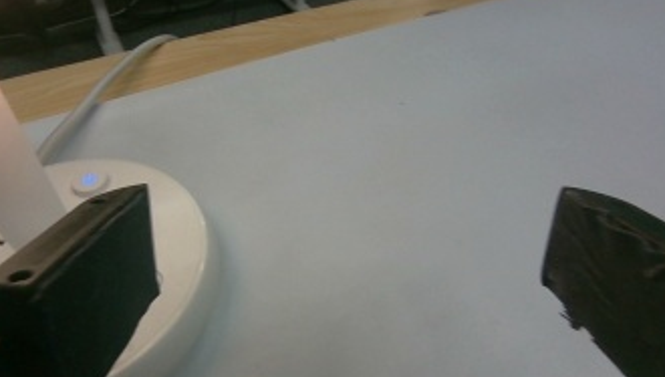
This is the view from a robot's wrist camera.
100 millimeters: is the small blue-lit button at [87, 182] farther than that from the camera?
Yes.
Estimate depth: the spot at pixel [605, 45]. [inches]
15.1
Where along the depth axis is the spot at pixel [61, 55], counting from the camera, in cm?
153.0
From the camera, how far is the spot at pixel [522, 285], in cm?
20.8
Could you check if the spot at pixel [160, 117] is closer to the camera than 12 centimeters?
No.
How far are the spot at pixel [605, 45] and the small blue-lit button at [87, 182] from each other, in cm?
41.0
